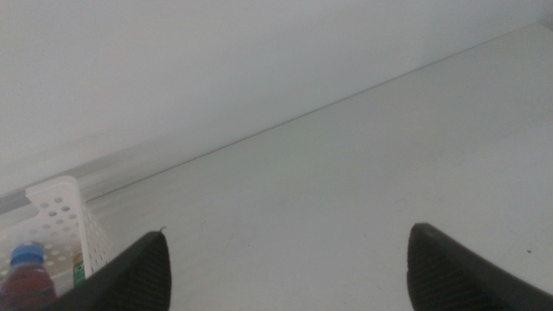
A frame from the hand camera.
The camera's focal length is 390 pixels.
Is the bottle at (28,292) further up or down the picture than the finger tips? In the picture, the bottle at (28,292) appears further down.
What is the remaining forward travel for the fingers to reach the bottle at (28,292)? In the gripper's forward direction, the gap from the tips to the bottle at (28,292) measures 24.5 centimetres.
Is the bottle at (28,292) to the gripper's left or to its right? The bottle at (28,292) is positioned to the gripper's left.
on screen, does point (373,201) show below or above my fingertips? Point (373,201) appears above the fingertips in the picture.
